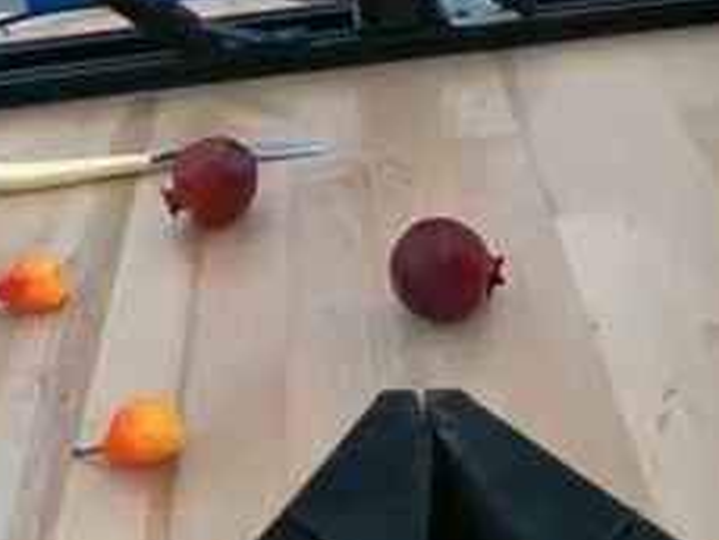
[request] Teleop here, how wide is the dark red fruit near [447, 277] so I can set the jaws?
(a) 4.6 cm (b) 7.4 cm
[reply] (a) 4.6 cm
